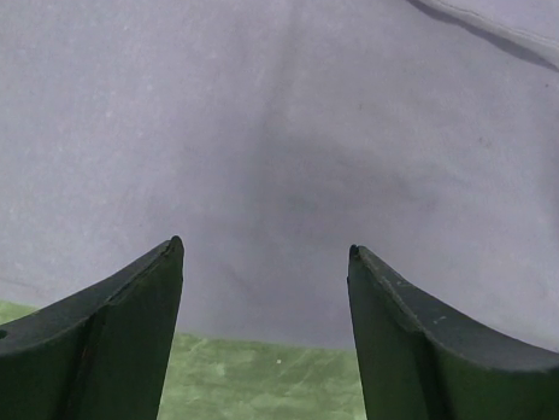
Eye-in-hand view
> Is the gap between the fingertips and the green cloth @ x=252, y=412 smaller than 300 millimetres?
Yes.
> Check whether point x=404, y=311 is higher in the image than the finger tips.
No.
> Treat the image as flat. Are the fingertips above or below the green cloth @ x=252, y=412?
Above.
